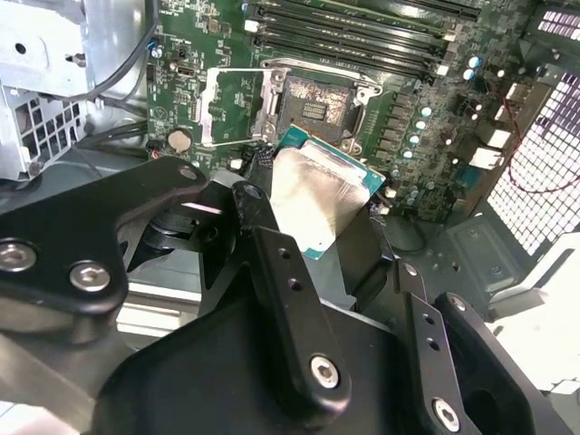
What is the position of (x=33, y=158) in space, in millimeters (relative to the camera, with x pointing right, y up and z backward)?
(-191, 43, -266)

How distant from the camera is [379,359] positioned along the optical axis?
0.08m

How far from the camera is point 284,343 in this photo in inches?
2.51

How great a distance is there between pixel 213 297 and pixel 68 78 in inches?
7.76

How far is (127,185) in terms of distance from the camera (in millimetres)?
86

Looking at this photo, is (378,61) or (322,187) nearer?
(322,187)

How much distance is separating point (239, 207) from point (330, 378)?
0.180 feet

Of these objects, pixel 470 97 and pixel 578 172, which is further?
pixel 470 97

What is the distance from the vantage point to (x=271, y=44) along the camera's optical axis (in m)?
0.28

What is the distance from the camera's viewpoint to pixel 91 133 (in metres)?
0.34

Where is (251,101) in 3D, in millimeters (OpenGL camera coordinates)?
(-31, 97, -306)

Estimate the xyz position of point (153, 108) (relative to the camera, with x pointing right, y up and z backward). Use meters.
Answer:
(-0.117, 0.094, -0.312)

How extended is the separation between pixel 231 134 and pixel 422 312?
0.27 meters

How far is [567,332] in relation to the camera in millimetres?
249

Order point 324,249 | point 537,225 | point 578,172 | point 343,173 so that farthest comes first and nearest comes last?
point 537,225, point 578,172, point 324,249, point 343,173

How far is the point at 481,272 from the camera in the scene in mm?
273

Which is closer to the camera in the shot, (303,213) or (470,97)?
(303,213)

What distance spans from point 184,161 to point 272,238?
0.04 meters

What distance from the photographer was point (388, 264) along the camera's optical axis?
0.403 ft

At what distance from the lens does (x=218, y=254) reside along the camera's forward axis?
108 mm

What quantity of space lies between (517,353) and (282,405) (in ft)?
0.89

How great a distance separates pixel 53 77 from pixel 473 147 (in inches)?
12.37

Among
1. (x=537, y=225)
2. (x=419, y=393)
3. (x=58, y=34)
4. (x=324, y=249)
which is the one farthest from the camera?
(x=537, y=225)
